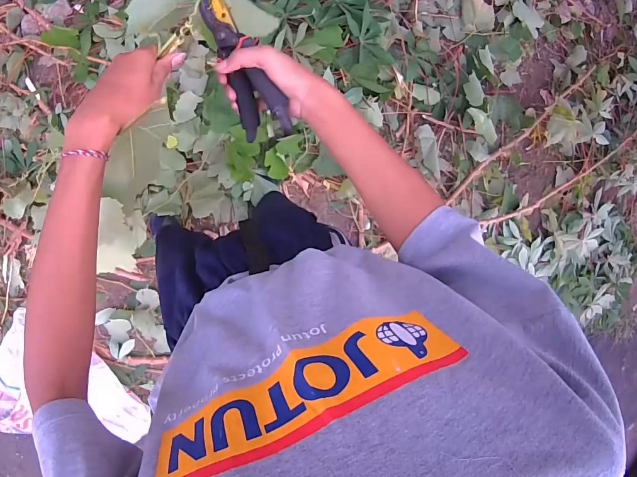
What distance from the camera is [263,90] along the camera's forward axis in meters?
0.396

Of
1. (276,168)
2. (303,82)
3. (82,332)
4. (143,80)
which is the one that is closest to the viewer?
(82,332)

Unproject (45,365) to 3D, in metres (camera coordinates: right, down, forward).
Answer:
(-0.218, 0.116, 0.252)

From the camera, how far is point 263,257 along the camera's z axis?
0.453 metres

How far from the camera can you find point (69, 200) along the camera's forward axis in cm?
27.5

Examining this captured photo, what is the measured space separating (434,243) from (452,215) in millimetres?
33

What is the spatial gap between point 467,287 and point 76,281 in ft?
1.134

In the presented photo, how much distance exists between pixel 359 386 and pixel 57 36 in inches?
56.92

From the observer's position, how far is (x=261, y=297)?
0.345 metres

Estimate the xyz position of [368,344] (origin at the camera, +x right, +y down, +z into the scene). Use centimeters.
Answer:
(3.7, 7.4, 26.4)

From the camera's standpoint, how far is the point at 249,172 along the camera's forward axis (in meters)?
1.260

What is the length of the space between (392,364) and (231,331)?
0.152m

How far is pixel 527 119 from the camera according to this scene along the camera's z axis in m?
1.520

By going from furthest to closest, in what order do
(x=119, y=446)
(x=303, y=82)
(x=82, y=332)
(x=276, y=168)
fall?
(x=276, y=168) → (x=303, y=82) → (x=82, y=332) → (x=119, y=446)

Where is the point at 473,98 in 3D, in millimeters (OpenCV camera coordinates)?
(598, -483, 1288)

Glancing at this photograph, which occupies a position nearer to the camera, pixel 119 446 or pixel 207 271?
pixel 119 446

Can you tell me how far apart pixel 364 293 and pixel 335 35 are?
1.107 m

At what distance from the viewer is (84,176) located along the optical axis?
0.278 m

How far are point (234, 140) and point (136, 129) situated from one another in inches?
35.82

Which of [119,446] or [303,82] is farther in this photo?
[303,82]

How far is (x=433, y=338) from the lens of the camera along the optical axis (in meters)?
0.278

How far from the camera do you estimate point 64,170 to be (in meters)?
0.278

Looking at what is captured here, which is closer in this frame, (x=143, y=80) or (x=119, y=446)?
(x=119, y=446)
